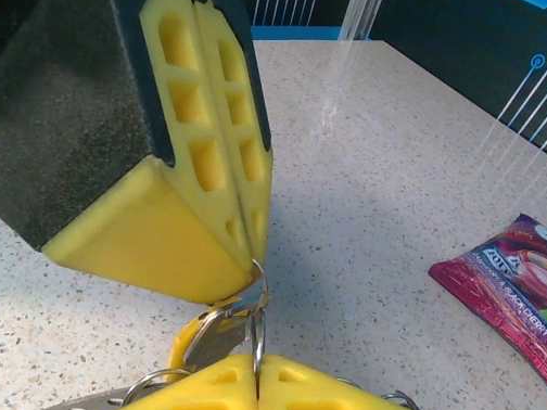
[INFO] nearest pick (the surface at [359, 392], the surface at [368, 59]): the surface at [359, 392]
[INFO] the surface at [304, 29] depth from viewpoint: 0.767m
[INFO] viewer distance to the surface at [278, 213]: 0.363m
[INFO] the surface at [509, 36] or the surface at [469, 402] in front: the surface at [469, 402]
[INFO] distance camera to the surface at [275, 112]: 0.493m
